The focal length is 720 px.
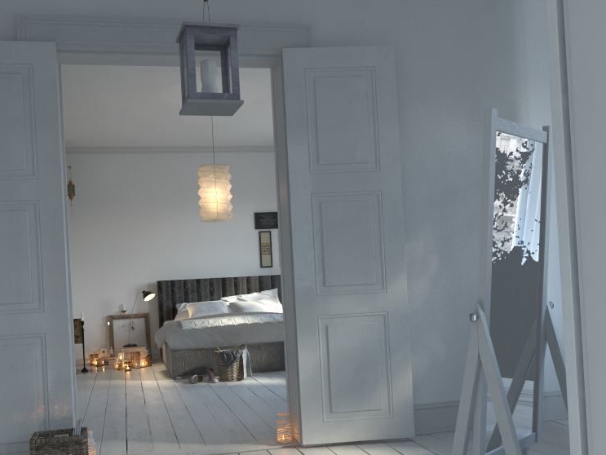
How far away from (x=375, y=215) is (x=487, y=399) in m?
2.10

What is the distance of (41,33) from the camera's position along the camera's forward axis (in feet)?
13.2

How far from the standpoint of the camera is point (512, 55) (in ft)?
15.6

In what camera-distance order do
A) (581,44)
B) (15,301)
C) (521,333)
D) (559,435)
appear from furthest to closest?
1. (559,435)
2. (15,301)
3. (521,333)
4. (581,44)

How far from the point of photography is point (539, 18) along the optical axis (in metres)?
4.82

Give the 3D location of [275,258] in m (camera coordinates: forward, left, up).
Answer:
(9.98, 0.38, -0.44)

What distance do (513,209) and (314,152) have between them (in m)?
2.02

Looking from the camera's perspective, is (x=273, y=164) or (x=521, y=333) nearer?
(x=521, y=333)

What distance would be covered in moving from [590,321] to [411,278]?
292cm

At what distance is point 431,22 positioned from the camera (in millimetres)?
4633

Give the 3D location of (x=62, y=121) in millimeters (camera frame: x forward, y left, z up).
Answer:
(4309, 1424, 628)

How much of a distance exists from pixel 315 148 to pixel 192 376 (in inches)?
162

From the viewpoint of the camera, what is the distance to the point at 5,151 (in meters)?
3.88

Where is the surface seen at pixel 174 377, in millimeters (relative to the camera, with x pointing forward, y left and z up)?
(7585, 1368, -1596)

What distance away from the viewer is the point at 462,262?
15.0 feet

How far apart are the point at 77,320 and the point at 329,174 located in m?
5.66

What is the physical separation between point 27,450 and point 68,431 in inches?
10.4

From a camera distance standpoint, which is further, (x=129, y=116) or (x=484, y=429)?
(x=129, y=116)

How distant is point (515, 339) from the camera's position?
2446 mm

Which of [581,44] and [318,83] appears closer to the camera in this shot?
[581,44]

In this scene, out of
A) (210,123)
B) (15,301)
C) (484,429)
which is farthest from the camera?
(210,123)

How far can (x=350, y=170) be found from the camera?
14.1 ft

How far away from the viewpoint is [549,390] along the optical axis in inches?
183
